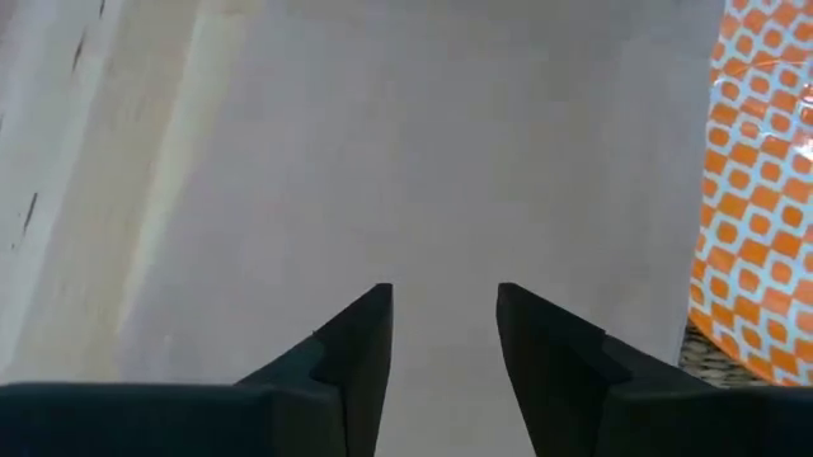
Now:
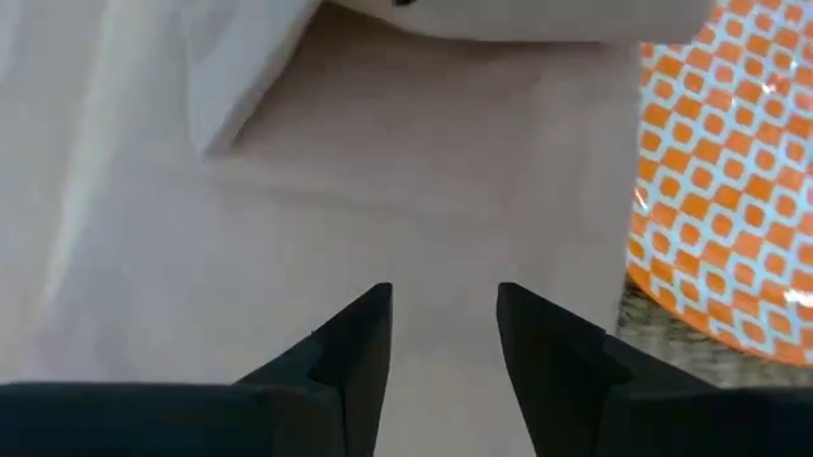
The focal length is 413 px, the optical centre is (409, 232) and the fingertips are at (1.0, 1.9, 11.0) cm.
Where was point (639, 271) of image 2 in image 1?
[700, 315]
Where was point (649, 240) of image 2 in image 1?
[708, 285]
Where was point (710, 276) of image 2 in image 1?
[771, 323]
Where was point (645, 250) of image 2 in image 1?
[705, 295]
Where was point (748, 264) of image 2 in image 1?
[810, 312]
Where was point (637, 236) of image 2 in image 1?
[697, 281]
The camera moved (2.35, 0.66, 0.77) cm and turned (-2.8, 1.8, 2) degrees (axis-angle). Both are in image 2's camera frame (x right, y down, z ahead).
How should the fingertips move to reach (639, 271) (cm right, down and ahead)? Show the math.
Match in image 1: (700, 315)
Lens distortion: small
Corrected for the turn = (700, 315) rotated by (2.8, -1.8, -2) degrees = (681, 283)
Disparity in x = 681 - 639 = 42 px
Pixels from centre = 681 - 409 = 272 px
Depth = (focal length × move right - pixels from centre × move ahead) / disparity = (413 × 2.35 - 272 × 0.77) / 42 = (970.55 - 209.44) / 42 = 761.11 / 42 = 18.1 cm
Right of the camera = (x - centre x) × depth / focal length = (639 - 409) × 18.1 / 413 = 10.1 cm
Down from the camera = (y - centre y) × depth / focal length = (271 - 232) × 18.1 / 413 = 1.7 cm
Offset = (right, down, depth) - fingertips = (10.1, 1.7, 18.1) - (1.0, 1.9, 11.0) = (9.1, -0.2, 7.1) cm
Would the fingertips close on that exact spot? no
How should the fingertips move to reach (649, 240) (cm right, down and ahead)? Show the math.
Match in image 1: (708, 285)
Lens distortion: small
Corrected for the turn = (708, 285) rotated by (2.8, -1.8, -2) degrees = (689, 254)
Disparity in x = 689 - 649 = 40 px
Pixels from centre = 689 - 409 = 280 px
Depth = (focal length × move right - pixels from centre × move ahead) / disparity = (413 × 2.35 - 280 × 0.77) / 40 = (970.55 - 215.6) / 40 = 754.95 / 40 = 18.9 cm
Right of the camera = (x - centre x) × depth / focal length = (649 - 409) × 18.9 / 413 = 11.0 cm
Down from the camera = (y - centre y) × depth / focal length = (240 - 232) × 18.9 / 413 = 0.4 cm
Offset = (right, down, depth) - fingertips = (11.0, 0.4, 18.9) - (1.0, 1.9, 11.0) = (10.0, -1.5, 7.9) cm
Would the fingertips close on that exact spot? no
